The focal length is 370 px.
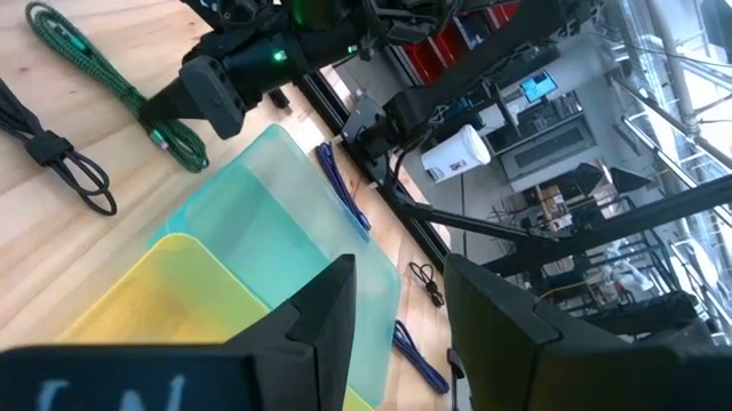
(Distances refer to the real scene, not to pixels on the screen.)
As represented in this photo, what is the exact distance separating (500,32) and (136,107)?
43.9 cm

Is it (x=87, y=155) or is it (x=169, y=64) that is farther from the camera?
(x=169, y=64)

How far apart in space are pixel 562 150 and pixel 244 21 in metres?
5.408

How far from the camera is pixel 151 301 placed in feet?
0.924

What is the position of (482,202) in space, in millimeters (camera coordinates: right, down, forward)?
(1464, -82, 4794)

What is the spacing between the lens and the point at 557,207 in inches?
186.74

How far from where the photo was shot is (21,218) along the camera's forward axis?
23.6 centimetres

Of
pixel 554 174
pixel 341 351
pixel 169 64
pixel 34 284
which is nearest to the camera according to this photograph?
pixel 341 351

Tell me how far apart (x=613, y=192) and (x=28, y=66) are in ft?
17.051

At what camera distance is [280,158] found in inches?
16.53

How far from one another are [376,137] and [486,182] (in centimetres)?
485.2

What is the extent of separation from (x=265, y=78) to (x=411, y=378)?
0.444m

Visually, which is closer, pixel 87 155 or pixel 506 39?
pixel 87 155

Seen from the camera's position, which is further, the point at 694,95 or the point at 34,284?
the point at 694,95

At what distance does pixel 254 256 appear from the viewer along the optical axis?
0.385 m

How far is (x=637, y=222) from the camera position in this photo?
0.646 metres

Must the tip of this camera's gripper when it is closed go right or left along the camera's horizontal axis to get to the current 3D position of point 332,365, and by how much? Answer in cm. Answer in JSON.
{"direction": "left", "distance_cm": 1.7}

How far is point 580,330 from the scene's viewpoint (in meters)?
0.063

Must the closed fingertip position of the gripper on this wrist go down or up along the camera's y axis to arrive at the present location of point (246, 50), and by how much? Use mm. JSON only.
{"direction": "up", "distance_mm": 149}

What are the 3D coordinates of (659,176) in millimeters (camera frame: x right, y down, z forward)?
(3407, -383, 4299)

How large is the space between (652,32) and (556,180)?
189.0 cm

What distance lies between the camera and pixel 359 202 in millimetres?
626

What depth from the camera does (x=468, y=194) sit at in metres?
4.523

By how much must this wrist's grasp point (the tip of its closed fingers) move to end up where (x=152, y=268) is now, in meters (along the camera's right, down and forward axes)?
(-0.167, 0.024, 0.157)

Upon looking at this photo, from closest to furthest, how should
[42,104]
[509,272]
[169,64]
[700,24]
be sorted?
[42,104] → [169,64] → [509,272] → [700,24]

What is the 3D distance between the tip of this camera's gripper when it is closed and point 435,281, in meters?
0.662

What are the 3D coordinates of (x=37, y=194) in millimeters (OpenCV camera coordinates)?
(-225, -10, 249)
